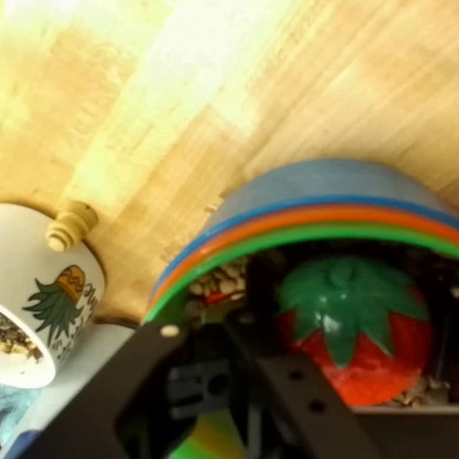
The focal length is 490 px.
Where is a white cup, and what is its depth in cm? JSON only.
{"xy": [2, 244], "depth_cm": 22.1}
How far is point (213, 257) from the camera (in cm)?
12.5
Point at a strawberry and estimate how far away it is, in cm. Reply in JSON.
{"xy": [357, 359], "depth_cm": 13.4}
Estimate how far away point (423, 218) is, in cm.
12.4
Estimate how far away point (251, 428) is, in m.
0.105
